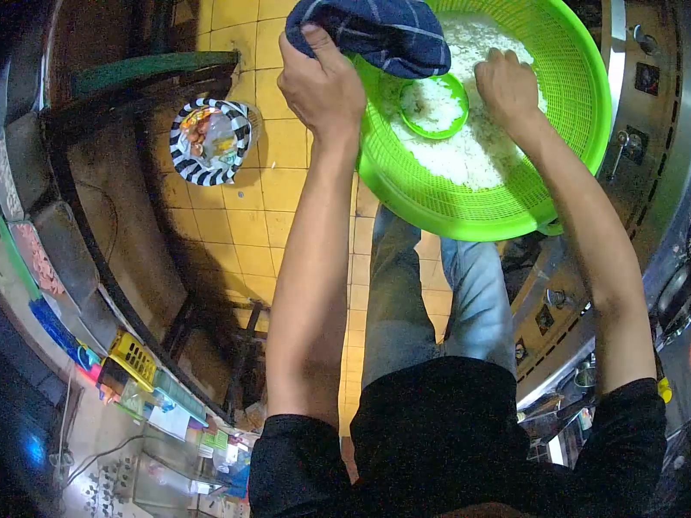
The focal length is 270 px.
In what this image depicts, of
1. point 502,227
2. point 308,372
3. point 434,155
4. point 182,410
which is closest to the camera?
point 308,372

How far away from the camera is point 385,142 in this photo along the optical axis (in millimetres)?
359

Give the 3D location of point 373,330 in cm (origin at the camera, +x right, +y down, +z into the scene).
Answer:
(6.2, 16.3, 59.0)

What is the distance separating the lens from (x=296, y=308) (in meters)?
0.227

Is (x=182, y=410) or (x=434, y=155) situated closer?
(x=434, y=155)

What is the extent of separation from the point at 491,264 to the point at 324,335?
0.506 metres

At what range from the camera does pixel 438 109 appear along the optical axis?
35.0cm

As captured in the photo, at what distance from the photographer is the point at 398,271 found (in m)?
0.653

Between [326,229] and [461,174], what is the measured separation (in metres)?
0.278

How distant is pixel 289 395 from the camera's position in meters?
0.214

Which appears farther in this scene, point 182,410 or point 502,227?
point 182,410

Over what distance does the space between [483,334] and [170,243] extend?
141.1cm

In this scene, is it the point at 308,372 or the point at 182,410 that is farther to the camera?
the point at 182,410

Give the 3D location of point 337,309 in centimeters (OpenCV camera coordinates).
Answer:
(-0.7, 4.6, 24.2)

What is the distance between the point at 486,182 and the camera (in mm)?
369

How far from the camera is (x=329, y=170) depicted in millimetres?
224

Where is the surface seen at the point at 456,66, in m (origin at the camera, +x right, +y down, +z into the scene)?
(0.176, -0.318, 0.324)

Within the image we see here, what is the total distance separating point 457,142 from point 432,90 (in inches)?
3.73

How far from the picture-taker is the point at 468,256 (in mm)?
638

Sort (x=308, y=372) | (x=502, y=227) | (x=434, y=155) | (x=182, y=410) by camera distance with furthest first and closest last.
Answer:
(x=182, y=410)
(x=434, y=155)
(x=502, y=227)
(x=308, y=372)

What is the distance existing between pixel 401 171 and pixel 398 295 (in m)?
0.338

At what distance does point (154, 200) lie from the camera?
40.78 inches

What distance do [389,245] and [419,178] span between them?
1.101ft
